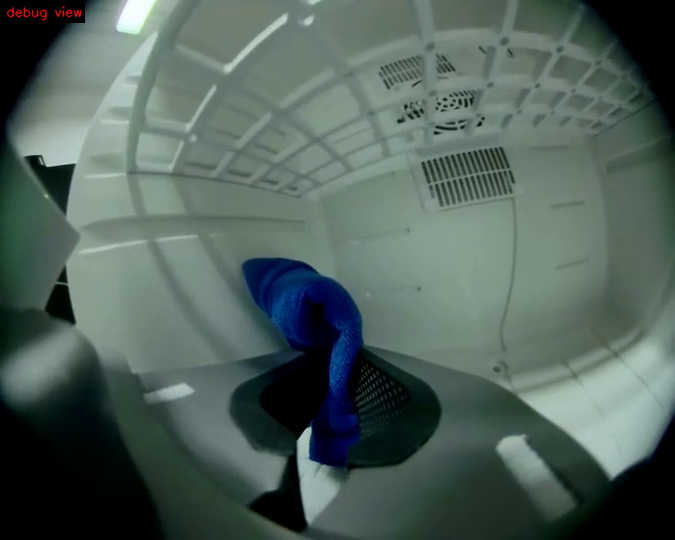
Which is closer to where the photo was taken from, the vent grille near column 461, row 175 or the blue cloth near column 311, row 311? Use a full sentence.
Out of the vent grille near column 461, row 175 and the blue cloth near column 311, row 311, closest to the camera is the blue cloth.
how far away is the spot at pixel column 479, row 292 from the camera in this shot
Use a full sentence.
The depth of the spot at pixel column 479, row 292 is 12.6 cm.
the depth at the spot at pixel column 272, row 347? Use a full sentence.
The camera is separated from the spot at pixel column 272, row 347 by 11.4 cm.
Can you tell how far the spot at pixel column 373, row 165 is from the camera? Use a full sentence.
The spot at pixel column 373, row 165 has a depth from the camera of 15.1 cm.
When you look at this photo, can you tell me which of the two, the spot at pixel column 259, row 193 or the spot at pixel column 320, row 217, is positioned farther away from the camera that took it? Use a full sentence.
Comparing how far the spot at pixel column 259, row 193 and the spot at pixel column 320, row 217 are from the camera, the farther is the spot at pixel column 320, row 217.
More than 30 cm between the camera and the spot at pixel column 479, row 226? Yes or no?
no
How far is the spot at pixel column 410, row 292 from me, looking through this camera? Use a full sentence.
In camera coordinates, the spot at pixel column 410, row 292 has a depth of 15.7 cm.
